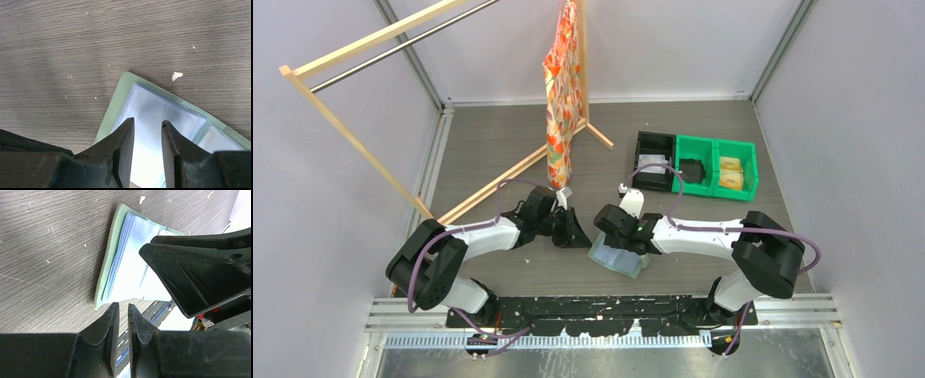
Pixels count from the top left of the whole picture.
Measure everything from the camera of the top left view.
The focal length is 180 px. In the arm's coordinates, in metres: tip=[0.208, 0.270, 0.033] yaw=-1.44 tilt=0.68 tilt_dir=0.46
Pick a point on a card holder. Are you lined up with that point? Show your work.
Card holder: pixel (160, 104)
Going straight down, the gripper lands at: (152, 117)
Error right in the picture ~ 0.008 m
Error up in the picture ~ 0.013 m
Picture right, in the arm's axes = (cos(yaw), sin(yaw)) = (cos(-1.44), sin(-1.44)) = (0.130, -0.991)
Picture up, in the arm's axes = (-sin(yaw), cos(yaw)) = (0.991, 0.130)
Move = error right * picture right + error up * picture up = 0.008 * (0.130, -0.991) + 0.013 * (0.991, 0.130) = (0.014, -0.006) m
New position = tip + move = (0.208, 0.270) + (0.014, -0.006) = (0.222, 0.264) m
Distance to move = sqrt(0.014**2 + (-0.006)**2) = 0.015 m
Lined up (within 0.02 m)? 0.015 < 0.02, so yes
